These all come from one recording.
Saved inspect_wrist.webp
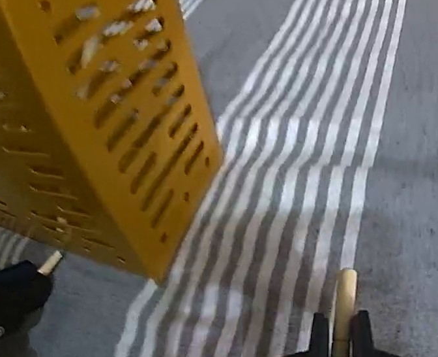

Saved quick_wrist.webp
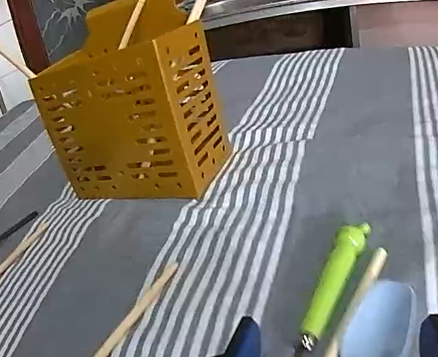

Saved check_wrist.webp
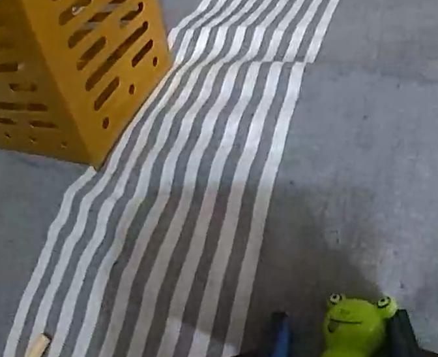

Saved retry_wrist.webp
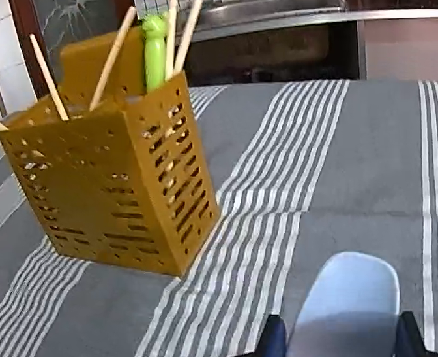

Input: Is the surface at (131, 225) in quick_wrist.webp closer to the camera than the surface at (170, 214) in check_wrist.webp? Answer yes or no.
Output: no
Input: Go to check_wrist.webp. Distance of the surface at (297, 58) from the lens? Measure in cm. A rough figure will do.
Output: 19 centimetres
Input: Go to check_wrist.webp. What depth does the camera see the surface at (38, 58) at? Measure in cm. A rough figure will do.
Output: 13 centimetres
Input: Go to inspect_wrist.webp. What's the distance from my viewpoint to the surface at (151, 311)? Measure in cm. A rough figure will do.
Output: 16 centimetres
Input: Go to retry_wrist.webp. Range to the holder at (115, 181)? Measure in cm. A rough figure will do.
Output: 26 centimetres
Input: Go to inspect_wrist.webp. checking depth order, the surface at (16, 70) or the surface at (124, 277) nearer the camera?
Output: the surface at (16, 70)
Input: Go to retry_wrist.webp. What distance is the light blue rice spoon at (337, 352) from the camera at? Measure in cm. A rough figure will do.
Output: 11 centimetres
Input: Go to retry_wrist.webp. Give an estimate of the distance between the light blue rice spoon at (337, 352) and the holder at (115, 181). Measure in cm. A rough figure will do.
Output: 19 centimetres
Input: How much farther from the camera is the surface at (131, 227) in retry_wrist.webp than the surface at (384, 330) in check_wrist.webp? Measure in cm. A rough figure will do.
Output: 18 centimetres
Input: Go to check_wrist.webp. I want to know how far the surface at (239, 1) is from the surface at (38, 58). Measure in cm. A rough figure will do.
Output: 15 centimetres
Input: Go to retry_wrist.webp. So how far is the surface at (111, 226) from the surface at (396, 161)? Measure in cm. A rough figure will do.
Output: 25 centimetres
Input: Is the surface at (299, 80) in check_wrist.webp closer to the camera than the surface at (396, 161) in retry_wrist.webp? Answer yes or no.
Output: yes
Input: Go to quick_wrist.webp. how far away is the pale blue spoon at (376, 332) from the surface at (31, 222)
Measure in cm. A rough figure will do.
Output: 34 centimetres
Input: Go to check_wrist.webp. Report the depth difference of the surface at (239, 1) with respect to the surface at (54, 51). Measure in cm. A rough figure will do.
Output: 10 centimetres
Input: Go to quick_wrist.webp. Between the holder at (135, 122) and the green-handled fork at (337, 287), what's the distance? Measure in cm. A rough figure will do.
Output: 20 centimetres
